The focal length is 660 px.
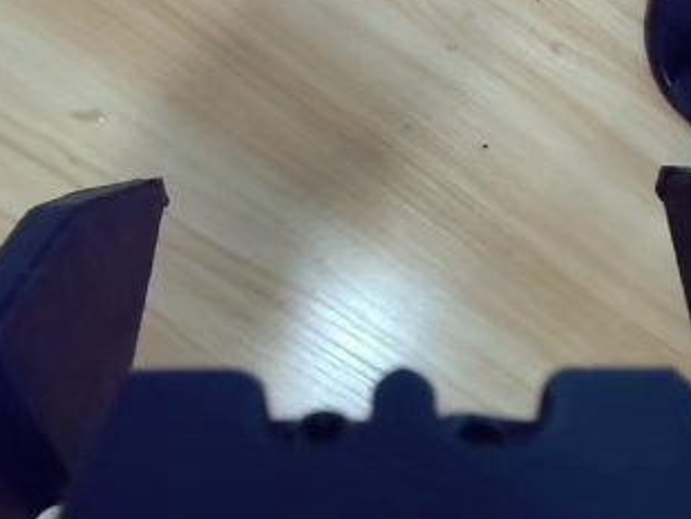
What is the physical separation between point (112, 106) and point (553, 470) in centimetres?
28.2

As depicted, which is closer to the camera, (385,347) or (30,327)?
(30,327)

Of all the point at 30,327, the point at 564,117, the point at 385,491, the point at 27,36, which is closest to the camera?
the point at 385,491

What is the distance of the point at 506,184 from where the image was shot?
31.2cm

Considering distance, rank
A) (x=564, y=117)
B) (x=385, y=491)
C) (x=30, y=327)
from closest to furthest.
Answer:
(x=385, y=491) < (x=30, y=327) < (x=564, y=117)

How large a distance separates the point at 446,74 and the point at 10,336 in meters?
0.26

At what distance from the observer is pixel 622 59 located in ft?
1.03

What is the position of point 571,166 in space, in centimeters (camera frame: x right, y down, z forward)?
(11.0, -4.5, 31.5)

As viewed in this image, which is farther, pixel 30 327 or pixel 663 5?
pixel 663 5

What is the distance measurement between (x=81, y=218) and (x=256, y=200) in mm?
211

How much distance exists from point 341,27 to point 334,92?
3.0 cm

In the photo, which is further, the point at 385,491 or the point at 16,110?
the point at 16,110

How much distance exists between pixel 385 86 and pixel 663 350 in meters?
0.19

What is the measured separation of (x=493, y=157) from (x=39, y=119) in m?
0.20

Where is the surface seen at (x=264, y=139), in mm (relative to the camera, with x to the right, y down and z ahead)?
(-36, -54, 300)

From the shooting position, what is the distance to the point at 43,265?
0.274 feet

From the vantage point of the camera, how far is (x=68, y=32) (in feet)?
0.95

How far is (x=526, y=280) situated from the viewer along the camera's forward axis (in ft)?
1.04

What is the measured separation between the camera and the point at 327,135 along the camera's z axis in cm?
30.3

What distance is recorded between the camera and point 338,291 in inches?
12.10

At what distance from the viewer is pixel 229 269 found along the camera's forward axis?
302 mm

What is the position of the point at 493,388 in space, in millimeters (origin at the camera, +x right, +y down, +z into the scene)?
(70, 61, 316)

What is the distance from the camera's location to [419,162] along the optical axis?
30.8 centimetres
